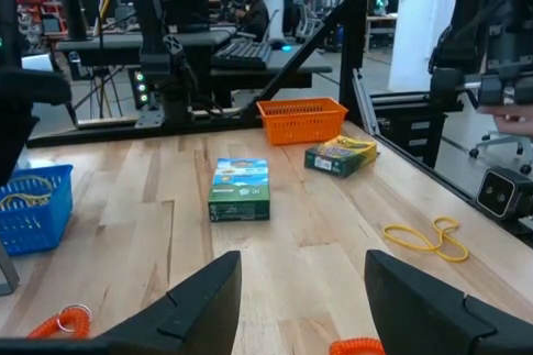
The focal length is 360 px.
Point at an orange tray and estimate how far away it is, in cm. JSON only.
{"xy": [300, 120], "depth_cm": 63.9}
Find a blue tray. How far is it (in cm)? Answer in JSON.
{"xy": [30, 226], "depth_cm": 35.7}
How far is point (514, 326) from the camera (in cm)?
6.2
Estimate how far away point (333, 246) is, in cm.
37.5
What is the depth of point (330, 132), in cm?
66.4
